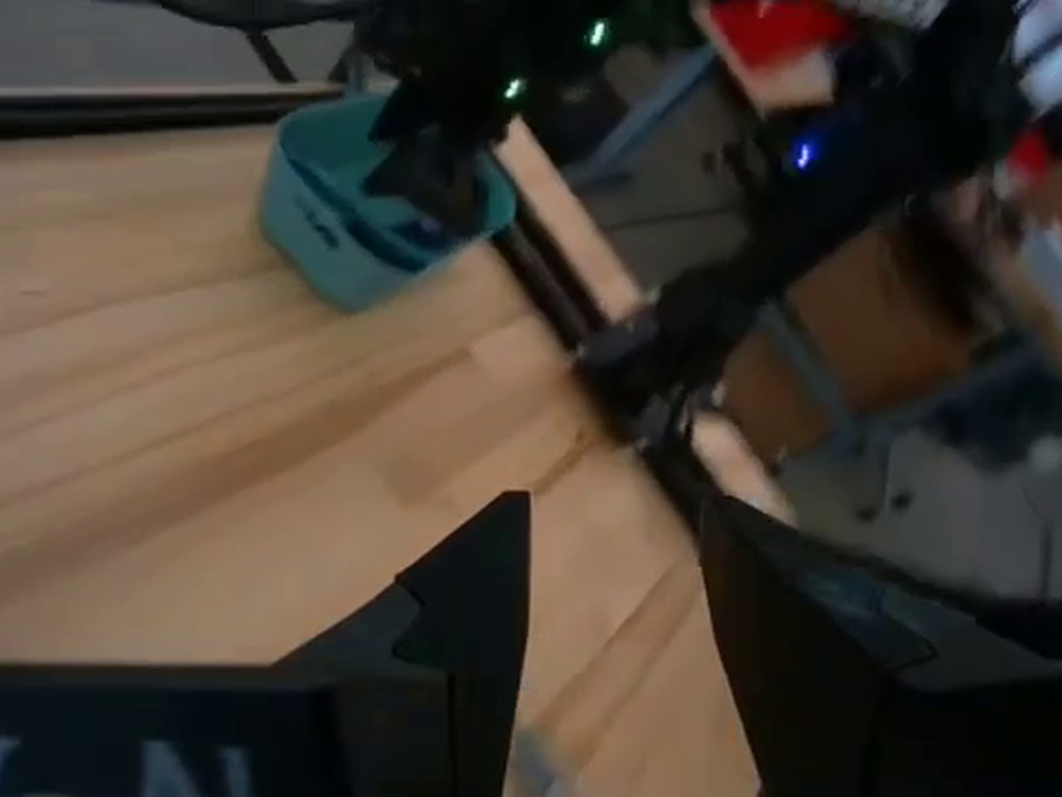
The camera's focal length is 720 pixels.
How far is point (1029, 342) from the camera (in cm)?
191.2
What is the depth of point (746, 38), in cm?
194.2
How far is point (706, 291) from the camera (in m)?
0.638
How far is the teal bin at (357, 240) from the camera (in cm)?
54.4
